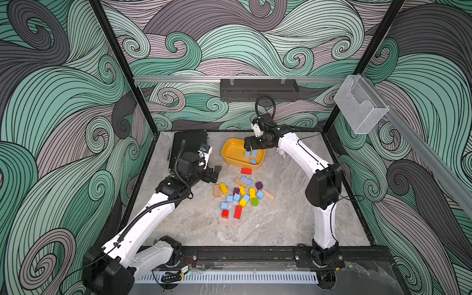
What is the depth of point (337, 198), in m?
0.566
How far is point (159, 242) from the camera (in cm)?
63.4
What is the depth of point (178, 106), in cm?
113.7
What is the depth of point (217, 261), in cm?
73.7
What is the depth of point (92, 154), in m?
0.725
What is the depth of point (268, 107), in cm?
114.1
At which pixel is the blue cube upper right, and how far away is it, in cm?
(260, 194), 91.3 cm
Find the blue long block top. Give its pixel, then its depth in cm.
(246, 180), 98.0 cm
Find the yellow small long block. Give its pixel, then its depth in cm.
(242, 191), 94.2 cm
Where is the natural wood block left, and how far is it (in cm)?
(217, 188), 93.4 cm
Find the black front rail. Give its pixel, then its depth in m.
(201, 258), 0.763 m
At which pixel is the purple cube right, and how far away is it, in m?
(258, 185), 0.959 m
